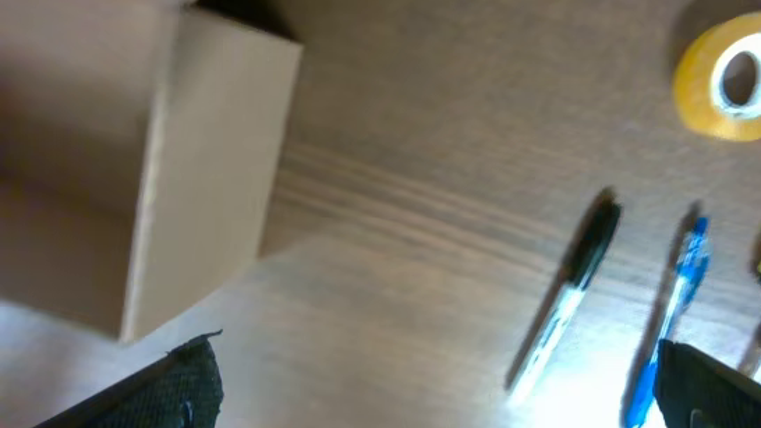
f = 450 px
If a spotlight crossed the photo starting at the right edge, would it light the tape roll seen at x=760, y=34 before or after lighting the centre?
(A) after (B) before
(B) before
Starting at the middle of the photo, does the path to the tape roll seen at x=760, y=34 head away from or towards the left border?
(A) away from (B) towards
(A) away from
